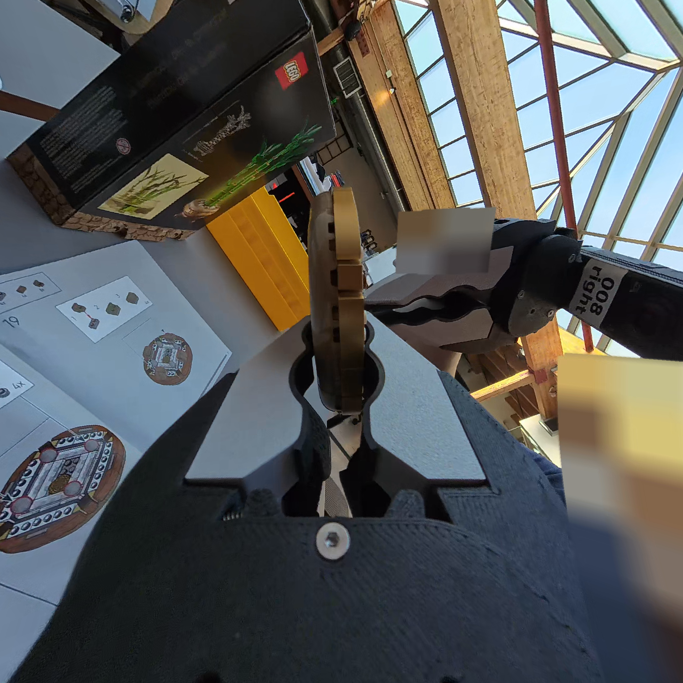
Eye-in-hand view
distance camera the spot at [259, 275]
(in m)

Roughly 0.549 meters from the viewpoint.

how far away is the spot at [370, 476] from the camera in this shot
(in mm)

Somewhere near 77 millimeters.

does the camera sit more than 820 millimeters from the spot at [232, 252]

no

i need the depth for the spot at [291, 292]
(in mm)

Roughly 560 millimeters.

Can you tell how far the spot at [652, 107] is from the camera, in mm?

4611 millimeters, roughly.

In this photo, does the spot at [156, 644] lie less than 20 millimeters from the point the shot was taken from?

no

